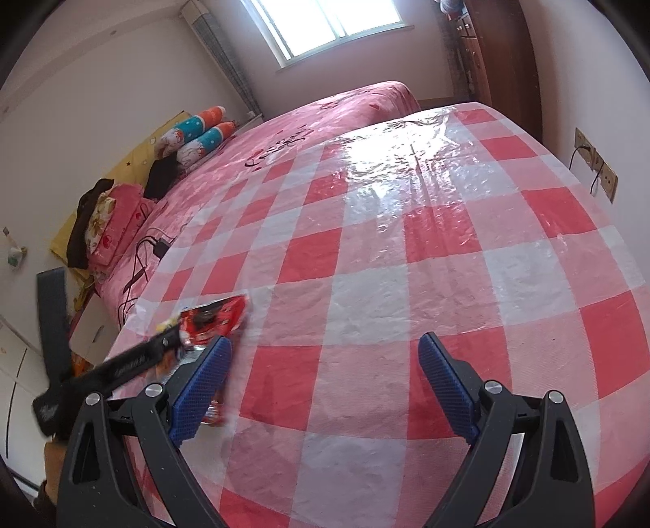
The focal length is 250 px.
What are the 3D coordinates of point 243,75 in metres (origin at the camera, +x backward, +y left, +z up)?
(-2.151, 0.991, 2.253)

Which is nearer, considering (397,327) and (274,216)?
(397,327)

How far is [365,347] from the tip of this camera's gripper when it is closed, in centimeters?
2.7

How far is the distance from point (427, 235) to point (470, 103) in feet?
1.083

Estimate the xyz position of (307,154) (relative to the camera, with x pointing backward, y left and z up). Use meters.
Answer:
(-0.398, 0.036, 0.195)

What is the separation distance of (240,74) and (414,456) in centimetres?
327.3

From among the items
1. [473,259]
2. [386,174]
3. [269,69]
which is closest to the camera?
[473,259]

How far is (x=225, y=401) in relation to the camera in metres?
0.155

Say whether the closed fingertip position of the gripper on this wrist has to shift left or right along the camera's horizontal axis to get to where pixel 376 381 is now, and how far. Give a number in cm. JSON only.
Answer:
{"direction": "right", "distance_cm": 2.6}

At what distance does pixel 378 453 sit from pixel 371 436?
0.010 metres

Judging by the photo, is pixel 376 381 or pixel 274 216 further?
pixel 274 216

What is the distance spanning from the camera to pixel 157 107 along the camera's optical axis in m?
1.694

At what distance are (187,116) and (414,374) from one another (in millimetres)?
2930

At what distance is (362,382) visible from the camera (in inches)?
5.05

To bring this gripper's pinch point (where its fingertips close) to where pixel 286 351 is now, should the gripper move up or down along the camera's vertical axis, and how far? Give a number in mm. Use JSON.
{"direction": "down", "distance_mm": 21}

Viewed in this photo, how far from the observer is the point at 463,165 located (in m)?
0.211

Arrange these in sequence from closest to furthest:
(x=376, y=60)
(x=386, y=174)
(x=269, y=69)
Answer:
(x=386, y=174) < (x=376, y=60) < (x=269, y=69)

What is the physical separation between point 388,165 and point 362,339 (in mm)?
205

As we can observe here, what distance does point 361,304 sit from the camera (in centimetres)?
16.4

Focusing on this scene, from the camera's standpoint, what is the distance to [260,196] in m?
0.365

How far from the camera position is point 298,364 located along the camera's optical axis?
153 millimetres

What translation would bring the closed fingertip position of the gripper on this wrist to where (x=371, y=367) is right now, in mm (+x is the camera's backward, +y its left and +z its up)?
(-3, -24, -19)

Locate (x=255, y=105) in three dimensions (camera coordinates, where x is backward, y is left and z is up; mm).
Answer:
(-2442, 870, 1954)

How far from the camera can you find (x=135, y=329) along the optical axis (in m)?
0.277

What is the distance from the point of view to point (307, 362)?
0.498ft

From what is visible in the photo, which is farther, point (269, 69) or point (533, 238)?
point (269, 69)

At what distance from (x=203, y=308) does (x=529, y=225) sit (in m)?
0.276
